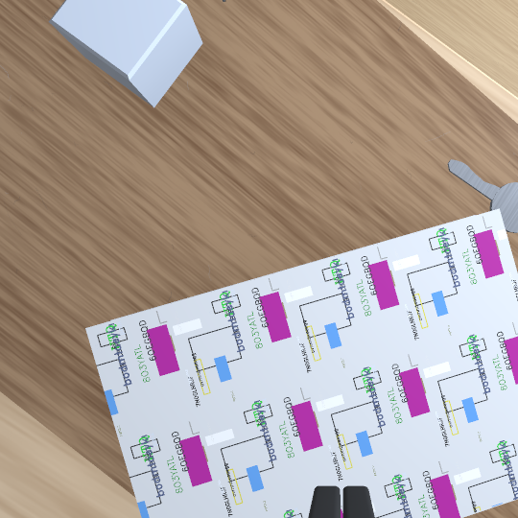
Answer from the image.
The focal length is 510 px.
[INFO] end effector move to the cube at pixel (132, 40) (L/R, U/D, F/B): left: 9.5 cm, up: 15.6 cm, forward: 10.7 cm
[INFO] end effector move to the key at pixel (504, 198) (L/R, U/D, F/B): right: 9.1 cm, up: 8.6 cm, forward: 15.7 cm
[INFO] end effector move to the surface at (2, 271) (L/R, U/D, F/B): left: 17.9 cm, up: 4.7 cm, forward: 13.0 cm
[INFO] the surface at (384, 498) lateral position vs fingertips: right: 2.1 cm
[INFO] fingertip-to-book at pixel (341, 386) distance: 10.6 cm
[INFO] the surface at (384, 498) ahead of fingertips along the gripper's pointing direction: 10.1 cm
